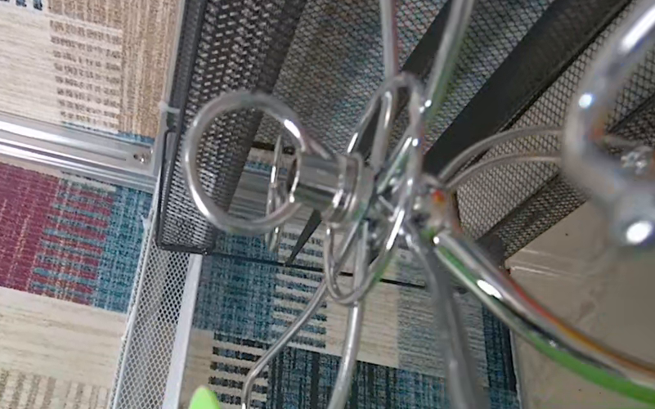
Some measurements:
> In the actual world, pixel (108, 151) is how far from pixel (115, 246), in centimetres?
Roughly 9.6 cm.
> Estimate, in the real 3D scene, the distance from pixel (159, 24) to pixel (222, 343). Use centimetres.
Roughly 28.1 cm.
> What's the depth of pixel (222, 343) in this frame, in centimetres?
Roughly 54.4 cm.
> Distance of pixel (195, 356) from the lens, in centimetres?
Roughly 52.5 cm.
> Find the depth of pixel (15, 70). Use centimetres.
Roughly 50.9 cm.
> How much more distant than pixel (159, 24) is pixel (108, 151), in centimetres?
Roughly 9.9 cm.
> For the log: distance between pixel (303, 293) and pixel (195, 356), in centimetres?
Roughly 14.3 cm.
